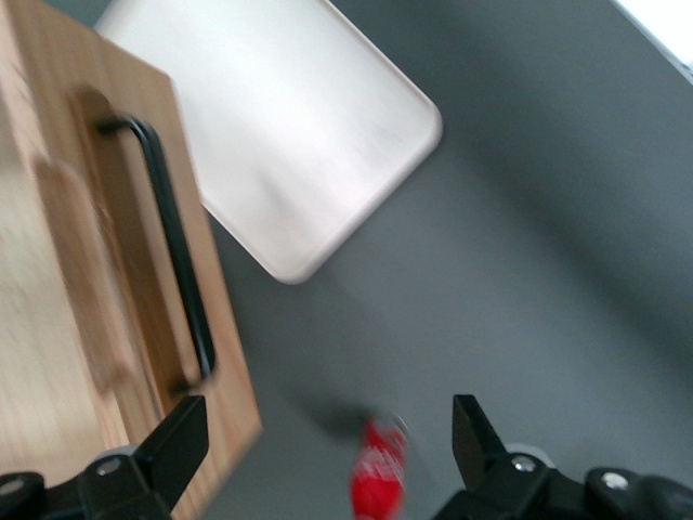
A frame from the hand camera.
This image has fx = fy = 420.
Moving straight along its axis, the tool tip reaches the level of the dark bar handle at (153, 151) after 3.6 inches.
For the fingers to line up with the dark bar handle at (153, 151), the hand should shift 4.0 inches left.
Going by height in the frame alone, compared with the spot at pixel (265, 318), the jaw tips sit lower.
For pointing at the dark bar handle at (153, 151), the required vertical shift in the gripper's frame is up.
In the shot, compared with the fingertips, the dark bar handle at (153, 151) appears higher.
